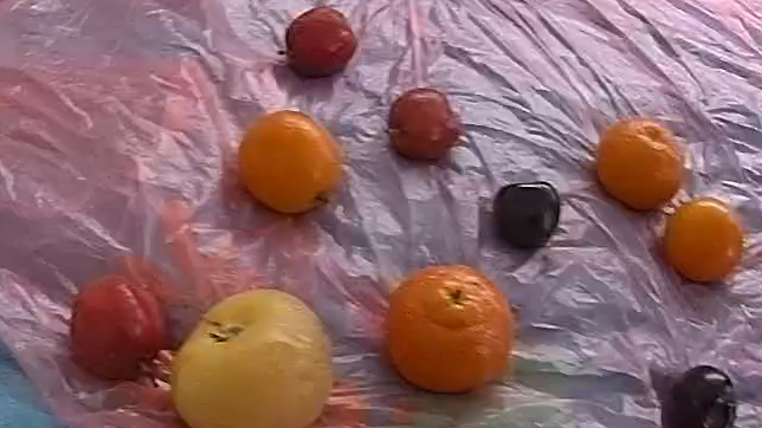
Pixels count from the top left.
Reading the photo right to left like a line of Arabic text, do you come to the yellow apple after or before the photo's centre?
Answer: after
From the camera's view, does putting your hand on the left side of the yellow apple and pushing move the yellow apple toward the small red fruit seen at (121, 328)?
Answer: no
